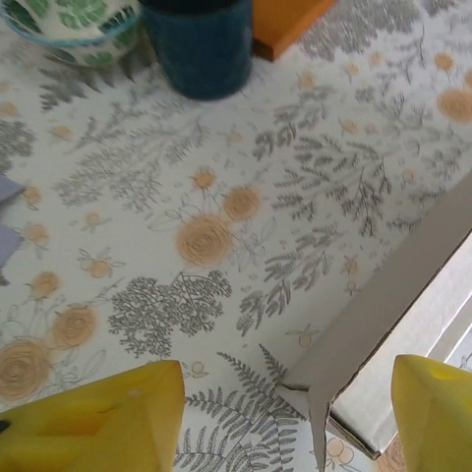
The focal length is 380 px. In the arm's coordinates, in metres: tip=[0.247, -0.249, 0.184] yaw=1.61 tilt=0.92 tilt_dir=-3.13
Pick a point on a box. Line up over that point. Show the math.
Box: pixel (438, 280)
Spot straight below the gripper: (277, 408)
Gap right in the image: about 0.060 m
Gap up in the image: about 0.039 m
Image right, in the arm's axes = (cos(yaw), sin(yaw)) = (cos(1.61), sin(1.61)) = (-0.039, 0.999)
Image up, in the arm's axes = (-sin(yaw), cos(yaw)) = (-0.999, -0.039)
Move = gap right * image right + gap up * image up = 0.060 * (-0.039, 0.999) + 0.039 * (-0.999, -0.039) = (-0.041, 0.058) m
Goal = tip + move = (0.247, -0.249) + (-0.041, 0.058) = (0.206, -0.191) m
Length of the move = sqrt((-0.041)^2 + 0.058^2) = 0.071 m
Lined up before moving (within 0.02 m)? 0.071 >= 0.02, so no
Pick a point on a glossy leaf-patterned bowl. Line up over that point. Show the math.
Glossy leaf-patterned bowl: pixel (107, 36)
Spot straight below the gripper: (277, 408)
Gap right in the image: about -0.136 m
Gap up in the image: about 0.266 m
Image right, in the arm's axes = (cos(yaw), sin(yaw)) = (cos(1.61), sin(1.61)) = (-0.039, 0.999)
Image up, in the arm's axes = (-sin(yaw), cos(yaw)) = (-0.999, -0.039)
Move = gap right * image right + gap up * image up = -0.136 * (-0.039, 0.999) + 0.266 * (-0.999, -0.039) = (-0.260, -0.146) m
Goal = tip + move = (0.247, -0.249) + (-0.260, -0.146) = (-0.013, -0.395) m
Length of the move = sqrt((-0.260)^2 + (-0.146)^2) = 0.298 m
Lined up before moving (within 0.02 m)? 0.298 >= 0.02, so no
